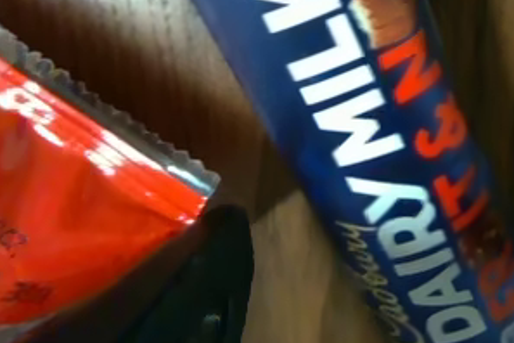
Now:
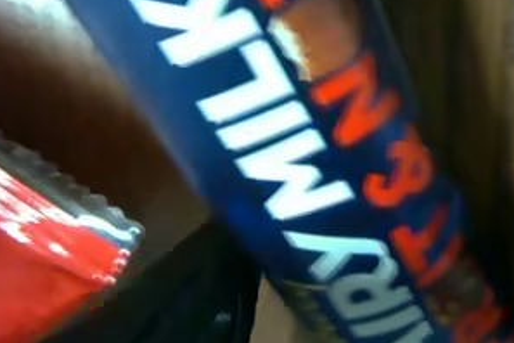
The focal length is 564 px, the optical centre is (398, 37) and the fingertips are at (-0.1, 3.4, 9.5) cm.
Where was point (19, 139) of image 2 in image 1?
[114, 103]
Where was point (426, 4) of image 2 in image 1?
[458, 0]
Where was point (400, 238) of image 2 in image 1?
[439, 186]
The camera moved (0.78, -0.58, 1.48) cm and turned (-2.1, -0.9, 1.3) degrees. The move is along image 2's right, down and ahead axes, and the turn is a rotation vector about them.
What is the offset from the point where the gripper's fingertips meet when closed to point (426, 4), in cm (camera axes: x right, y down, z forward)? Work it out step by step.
Same point in image 1: (458, 0)
Lens distortion: small
With the camera's turn undone = (458, 0) rotated by (2.1, 0.9, -1.3) degrees = (466, -22)
Shift in x = 466 - 426 = 40 px
Pixels from centre = 466 - 398 = 68 px
Depth = (focal length * move right - pixels from centre * move ahead) / shift = (564 * 0.78 - 68 * 1.48) / 40 = (439.92 - 100.64) / 40 = 339.28 / 40 = 8.5 cm
Right of the camera = (x - centre x) * depth / focal length = (426 - 398) * 8.5 / 564 = 0.4 cm
Down from the camera = (y - centre y) * depth / focal length = (4 - 37) * 8.5 / 564 = -0.5 cm
Offset = (right, down, depth) - fingertips = (0.4, -0.5, 8.5) - (-0.1, 3.4, 9.5) = (0.5, -3.9, -1.0) cm
Between the fingers? no
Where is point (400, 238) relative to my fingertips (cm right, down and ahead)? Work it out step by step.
Same point in image 1: (439, 186)
Lens distortion: small
With the camera's turn undone = (439, 186) rotated by (2.1, 0.9, -1.3) degrees = (451, 163)
Shift in y = 163 - 238 = -75 px
Pixels from centre = 163 - 37 = 126 px
Depth = (focal length * move down - pixels from centre * move ahead) / shift = (564 * (-0.58) - 126 * 1.48) / (-75) = (-327.12 - 186.48) / (-75) = -513.6 / (-75) = 6.8 cm
Right of the camera = (x - centre x) * depth / focal length = (400 - 398) * 6.8 / 564 = 0.0 cm
Down from the camera = (y - centre y) * depth / focal length = (238 - 37) * 6.8 / 564 = 2.4 cm
Offset = (right, down, depth) - fingertips = (0.0, 2.4, 6.8) - (-0.1, 3.4, 9.5) = (0.1, -1.0, -2.7) cm
Between the fingers? no
